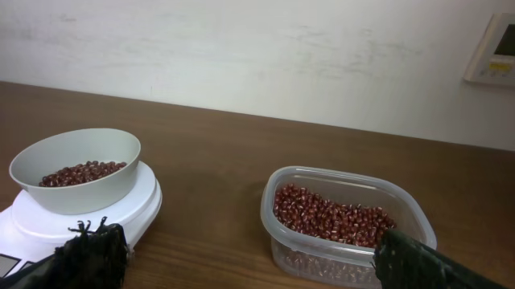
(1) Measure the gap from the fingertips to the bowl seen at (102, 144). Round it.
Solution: 12 inches.
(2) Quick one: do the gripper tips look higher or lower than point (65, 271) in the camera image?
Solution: Higher.
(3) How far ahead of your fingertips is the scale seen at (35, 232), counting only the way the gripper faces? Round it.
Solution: 5 inches.
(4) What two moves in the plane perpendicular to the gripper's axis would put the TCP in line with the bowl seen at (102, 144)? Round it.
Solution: Left by 8 inches, down by 3 inches.
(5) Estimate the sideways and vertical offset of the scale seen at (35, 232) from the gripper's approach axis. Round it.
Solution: Left by 8 inches, down by 4 inches.
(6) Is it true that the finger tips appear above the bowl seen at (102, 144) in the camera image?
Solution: No.
